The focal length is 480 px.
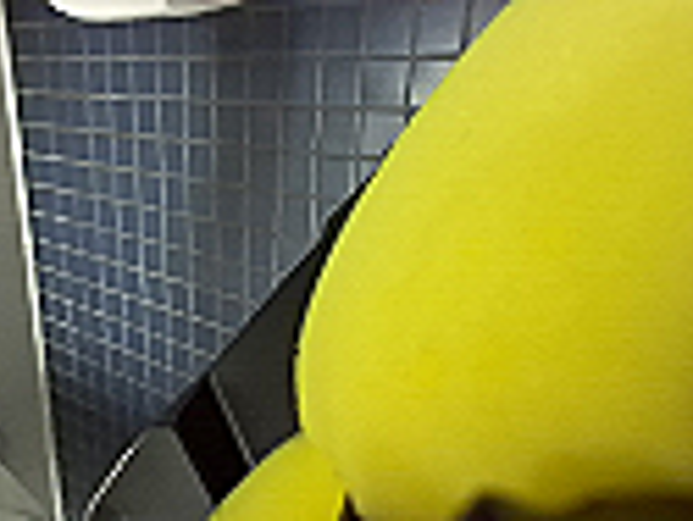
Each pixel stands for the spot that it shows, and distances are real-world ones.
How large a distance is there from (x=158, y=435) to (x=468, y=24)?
1.476 ft

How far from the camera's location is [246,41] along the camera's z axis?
0.581 meters

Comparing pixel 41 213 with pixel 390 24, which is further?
pixel 41 213

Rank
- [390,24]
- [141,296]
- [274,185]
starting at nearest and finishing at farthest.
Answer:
[390,24] < [274,185] < [141,296]

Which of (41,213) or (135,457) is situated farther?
(41,213)

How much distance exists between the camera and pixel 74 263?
0.853m

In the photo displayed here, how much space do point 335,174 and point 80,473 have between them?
90.6 centimetres

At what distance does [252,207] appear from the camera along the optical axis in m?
0.628

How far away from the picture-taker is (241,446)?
375 mm

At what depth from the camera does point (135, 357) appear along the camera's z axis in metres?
0.820

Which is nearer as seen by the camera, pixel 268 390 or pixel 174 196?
pixel 268 390

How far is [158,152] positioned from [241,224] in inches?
6.92

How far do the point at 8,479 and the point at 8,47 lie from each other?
739 millimetres

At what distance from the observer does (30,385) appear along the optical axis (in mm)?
972

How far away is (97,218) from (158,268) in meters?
0.156

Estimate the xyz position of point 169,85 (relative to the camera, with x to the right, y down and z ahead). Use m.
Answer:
(-0.242, -0.238, 0.656)

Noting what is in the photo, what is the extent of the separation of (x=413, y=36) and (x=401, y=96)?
58 mm

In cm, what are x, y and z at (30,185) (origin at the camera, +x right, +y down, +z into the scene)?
(-58.0, -13.7, 87.3)

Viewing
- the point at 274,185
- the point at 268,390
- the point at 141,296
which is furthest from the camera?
the point at 141,296

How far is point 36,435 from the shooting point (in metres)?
1.000

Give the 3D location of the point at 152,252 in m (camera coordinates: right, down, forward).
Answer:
(-0.300, -0.013, 0.743)

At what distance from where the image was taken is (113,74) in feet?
2.316

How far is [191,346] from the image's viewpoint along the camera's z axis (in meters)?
0.745
